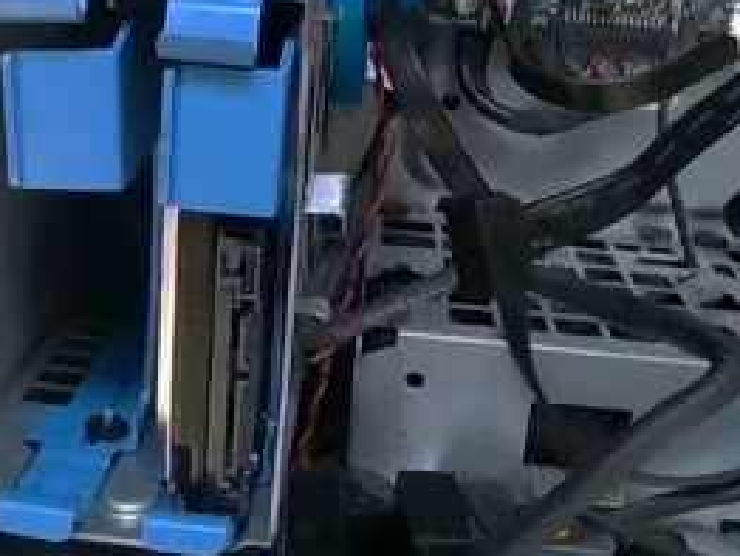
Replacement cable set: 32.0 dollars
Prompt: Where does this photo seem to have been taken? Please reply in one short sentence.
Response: It looks like the inside of an open computer case.

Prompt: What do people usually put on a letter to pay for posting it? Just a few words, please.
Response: A postage stamp

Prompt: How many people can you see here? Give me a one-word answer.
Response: Zero

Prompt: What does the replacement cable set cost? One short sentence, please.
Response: The replacement cable set costs 32.0 dollars.

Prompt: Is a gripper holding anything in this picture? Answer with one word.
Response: No

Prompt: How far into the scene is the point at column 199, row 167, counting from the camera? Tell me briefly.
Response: Somewhere near 7.8 inches.

